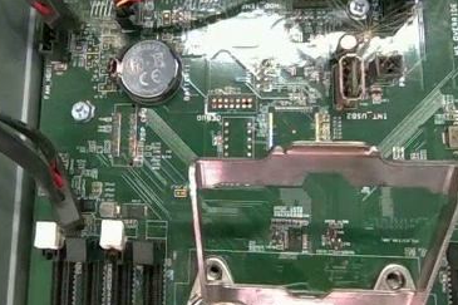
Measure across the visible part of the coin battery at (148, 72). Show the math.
True size ≈ 1.9 cm
Edge pixels: (128, 93), (172, 49)
Size in pixels = √((172 − 128)² + (93 − 49)²) = 62 px
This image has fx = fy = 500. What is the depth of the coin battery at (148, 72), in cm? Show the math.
Depth = focal length × true size ÷ size in pixels = 500 × 1.9 ÷ 62 = 15.3 cm
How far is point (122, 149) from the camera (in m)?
0.159
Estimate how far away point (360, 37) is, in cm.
15.8
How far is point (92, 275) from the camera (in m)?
0.154
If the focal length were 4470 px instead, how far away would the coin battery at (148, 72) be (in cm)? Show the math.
Depth = focal length × true size ÷ size in pixels = 4470 × 1.9 ÷ 62 = 137.0 cm
